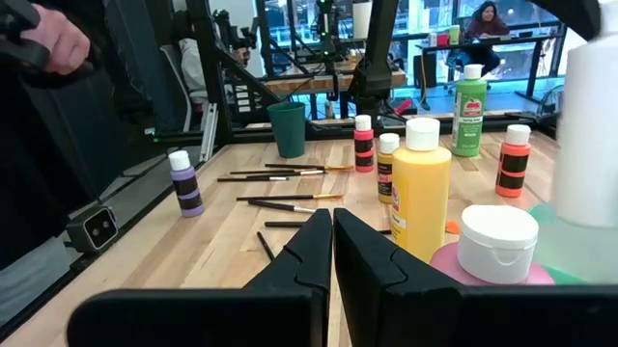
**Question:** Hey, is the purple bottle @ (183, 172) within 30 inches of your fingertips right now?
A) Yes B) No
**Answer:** A)

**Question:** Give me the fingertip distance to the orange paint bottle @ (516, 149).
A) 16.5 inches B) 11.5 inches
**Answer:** A)

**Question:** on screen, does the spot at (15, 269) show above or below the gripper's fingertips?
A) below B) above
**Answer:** A)

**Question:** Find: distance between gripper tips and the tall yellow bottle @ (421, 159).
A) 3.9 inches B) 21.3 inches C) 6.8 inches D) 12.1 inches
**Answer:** C)

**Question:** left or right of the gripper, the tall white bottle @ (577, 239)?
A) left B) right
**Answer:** B)

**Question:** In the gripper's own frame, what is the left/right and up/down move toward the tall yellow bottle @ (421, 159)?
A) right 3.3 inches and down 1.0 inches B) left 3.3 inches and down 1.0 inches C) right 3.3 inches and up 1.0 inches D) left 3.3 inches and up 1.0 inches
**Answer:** A)

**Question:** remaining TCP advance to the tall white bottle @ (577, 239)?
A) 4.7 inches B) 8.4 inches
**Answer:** A)

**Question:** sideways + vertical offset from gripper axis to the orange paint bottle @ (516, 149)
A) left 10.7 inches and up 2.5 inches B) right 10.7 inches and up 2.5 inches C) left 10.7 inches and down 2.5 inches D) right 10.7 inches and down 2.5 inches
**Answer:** D)

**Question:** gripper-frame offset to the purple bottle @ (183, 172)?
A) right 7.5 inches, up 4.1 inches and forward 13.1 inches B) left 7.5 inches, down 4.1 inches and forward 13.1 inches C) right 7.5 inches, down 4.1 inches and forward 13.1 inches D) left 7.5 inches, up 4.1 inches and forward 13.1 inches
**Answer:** B)

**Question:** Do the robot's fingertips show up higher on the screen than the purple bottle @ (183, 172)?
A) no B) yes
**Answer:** A)

